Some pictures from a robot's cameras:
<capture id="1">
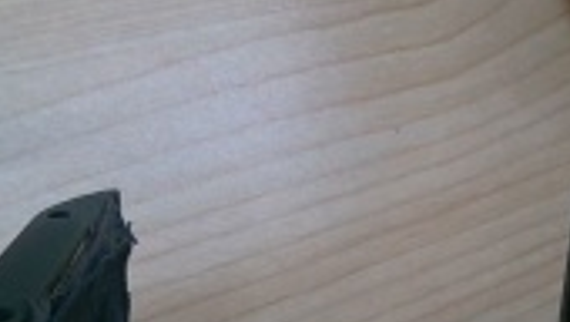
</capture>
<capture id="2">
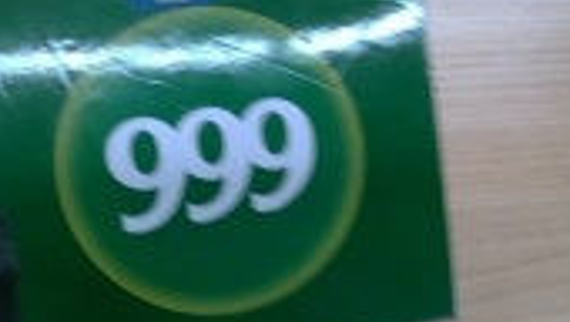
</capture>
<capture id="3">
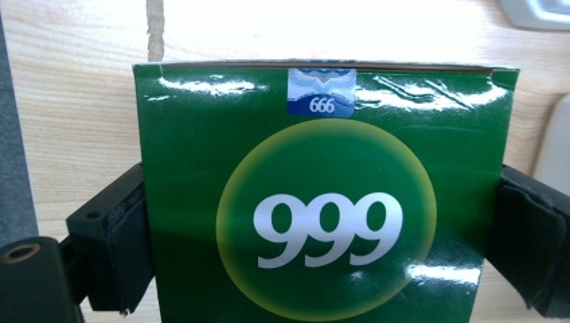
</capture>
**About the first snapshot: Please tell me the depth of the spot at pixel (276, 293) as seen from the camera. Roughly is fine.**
15 cm

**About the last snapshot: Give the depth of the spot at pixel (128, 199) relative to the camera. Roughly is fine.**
7 cm

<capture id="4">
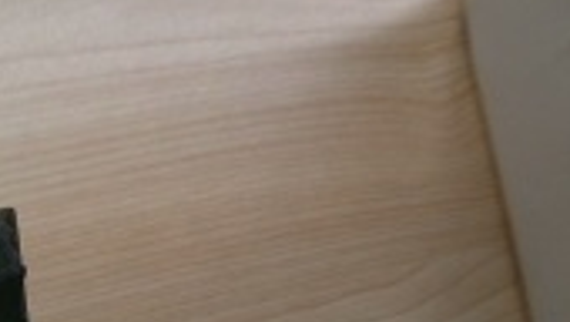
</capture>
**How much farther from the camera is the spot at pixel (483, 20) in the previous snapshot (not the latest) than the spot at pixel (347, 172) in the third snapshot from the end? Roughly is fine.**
5 cm

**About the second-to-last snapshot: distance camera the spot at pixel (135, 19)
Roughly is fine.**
16 cm

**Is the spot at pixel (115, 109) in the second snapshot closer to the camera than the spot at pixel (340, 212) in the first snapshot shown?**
yes

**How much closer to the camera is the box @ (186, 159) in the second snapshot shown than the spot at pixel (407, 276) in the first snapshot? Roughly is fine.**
3 cm

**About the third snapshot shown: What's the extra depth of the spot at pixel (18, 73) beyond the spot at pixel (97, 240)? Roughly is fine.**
10 cm

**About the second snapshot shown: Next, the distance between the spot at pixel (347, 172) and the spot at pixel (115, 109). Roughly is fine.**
4 cm

